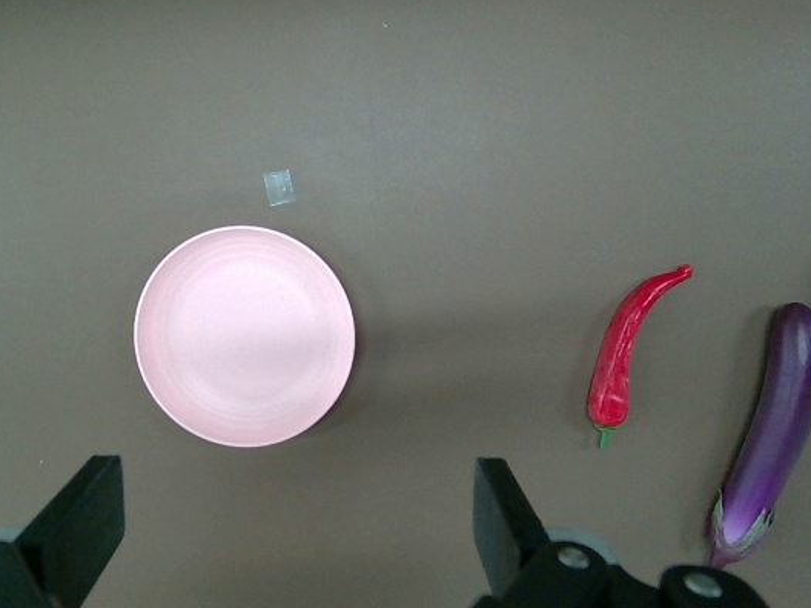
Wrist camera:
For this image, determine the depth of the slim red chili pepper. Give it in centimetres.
~51.0 cm
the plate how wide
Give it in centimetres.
~19.7 cm
